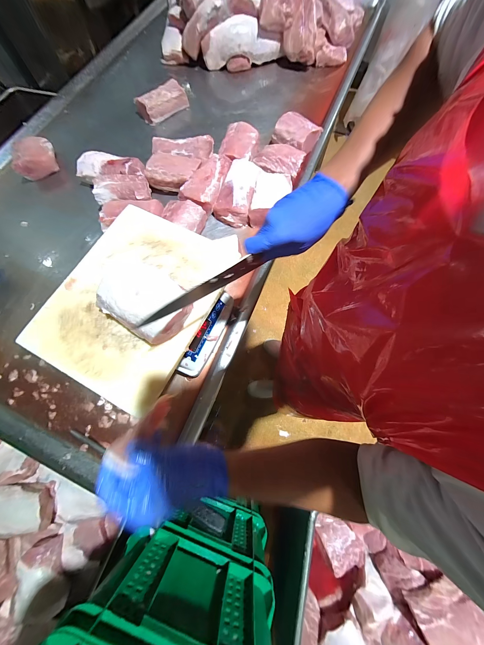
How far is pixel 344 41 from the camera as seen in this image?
967mm

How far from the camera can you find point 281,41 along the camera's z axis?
962 mm

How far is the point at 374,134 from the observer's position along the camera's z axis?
0.27m

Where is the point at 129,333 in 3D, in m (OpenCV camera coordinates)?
(-0.219, 0.021, 0.427)

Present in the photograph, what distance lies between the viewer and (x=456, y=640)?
1.675ft

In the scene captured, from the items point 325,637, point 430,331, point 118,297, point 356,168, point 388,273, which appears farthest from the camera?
point 325,637

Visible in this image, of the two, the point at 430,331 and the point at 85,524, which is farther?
the point at 85,524

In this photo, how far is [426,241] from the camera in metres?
0.16

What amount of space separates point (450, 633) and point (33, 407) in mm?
1150

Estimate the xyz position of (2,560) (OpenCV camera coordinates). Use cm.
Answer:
(-59.1, 58.8, 53.9)

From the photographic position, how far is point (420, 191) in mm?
169

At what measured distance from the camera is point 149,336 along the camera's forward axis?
0.38m

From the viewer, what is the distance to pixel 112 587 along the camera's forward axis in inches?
15.22

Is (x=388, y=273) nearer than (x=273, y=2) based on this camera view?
Yes

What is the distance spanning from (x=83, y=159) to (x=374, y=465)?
113.6 cm

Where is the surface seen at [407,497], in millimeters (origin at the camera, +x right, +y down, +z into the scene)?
(156, 165, 205)

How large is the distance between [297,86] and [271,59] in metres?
0.17

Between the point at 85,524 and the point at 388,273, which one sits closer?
the point at 388,273

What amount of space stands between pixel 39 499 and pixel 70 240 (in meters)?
0.76

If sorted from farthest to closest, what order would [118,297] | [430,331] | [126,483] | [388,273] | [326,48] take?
[326,48], [118,297], [126,483], [388,273], [430,331]

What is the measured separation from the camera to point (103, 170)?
2.397ft

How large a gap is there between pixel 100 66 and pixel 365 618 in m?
2.31

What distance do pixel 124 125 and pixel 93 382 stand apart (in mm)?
1085
